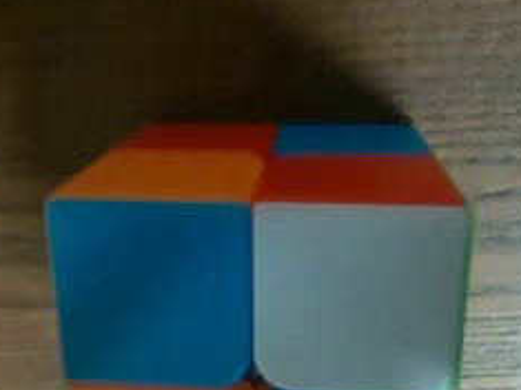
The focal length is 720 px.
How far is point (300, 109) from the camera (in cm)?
13.1
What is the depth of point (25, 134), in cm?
13.7
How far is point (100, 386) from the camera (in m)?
0.091
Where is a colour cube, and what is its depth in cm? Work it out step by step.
Position in the image: (262, 242)
Edges: (61, 322), (459, 344)
Size in pixels = sqrt((459 - 61)^2 + (344 - 322)^2) = 399 px
Physical size ≈ 4.8 cm
Distance = focal length * physical size / size in pixels = 720 * 4.8 / 399 = 8.7 cm
